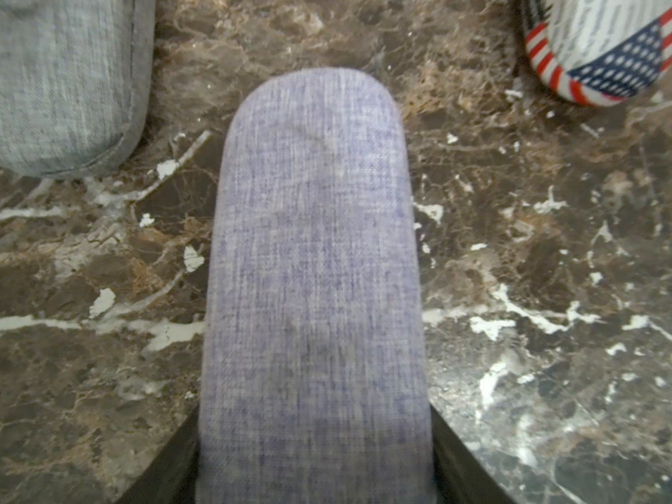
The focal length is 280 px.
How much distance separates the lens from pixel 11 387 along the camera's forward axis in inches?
3.91

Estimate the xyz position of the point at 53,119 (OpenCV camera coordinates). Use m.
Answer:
(-0.095, -0.042, 0.086)

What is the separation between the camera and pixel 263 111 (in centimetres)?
8.5

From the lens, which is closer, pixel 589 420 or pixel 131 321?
pixel 131 321

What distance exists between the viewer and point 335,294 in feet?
0.231

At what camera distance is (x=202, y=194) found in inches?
4.65

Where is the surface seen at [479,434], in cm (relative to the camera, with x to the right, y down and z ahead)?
(5.9, 7.1, 12.4)

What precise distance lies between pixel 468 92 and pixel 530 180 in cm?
4.9

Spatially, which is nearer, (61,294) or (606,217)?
(61,294)

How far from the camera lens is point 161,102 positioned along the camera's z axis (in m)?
0.120

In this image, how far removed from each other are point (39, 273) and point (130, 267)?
36mm

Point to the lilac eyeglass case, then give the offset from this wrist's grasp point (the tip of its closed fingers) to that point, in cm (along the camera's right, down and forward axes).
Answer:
(313, 261), offset (0.2, -4.8, -2.3)

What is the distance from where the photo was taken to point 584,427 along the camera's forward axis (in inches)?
5.14

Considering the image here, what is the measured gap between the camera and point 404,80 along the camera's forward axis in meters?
0.138

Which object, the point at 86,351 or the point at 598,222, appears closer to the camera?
the point at 86,351

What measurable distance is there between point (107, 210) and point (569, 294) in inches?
8.11

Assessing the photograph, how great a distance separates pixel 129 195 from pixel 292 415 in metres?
0.109

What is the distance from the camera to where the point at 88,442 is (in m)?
0.101
